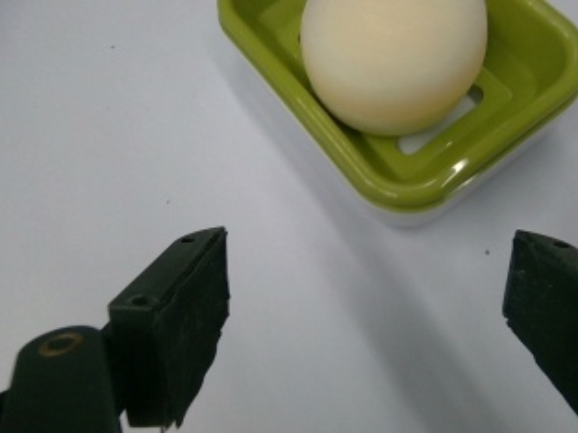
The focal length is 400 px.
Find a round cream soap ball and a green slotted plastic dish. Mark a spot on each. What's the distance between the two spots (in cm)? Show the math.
Round cream soap ball: pixel (393, 61), depth ≈ 13.3 cm
Green slotted plastic dish: pixel (530, 102), depth ≈ 13.5 cm
Offset in the image plane ≈ 4.8 cm
Depth offset = 13.5 − 13.3 = 0.2 cm
Straight-line distance = √(offset in the image plane² + depth offset²) = √(4.8² + 0.2²) = 4.8 cm
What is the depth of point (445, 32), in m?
0.130
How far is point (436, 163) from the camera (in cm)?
15.9
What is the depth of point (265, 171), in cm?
17.8
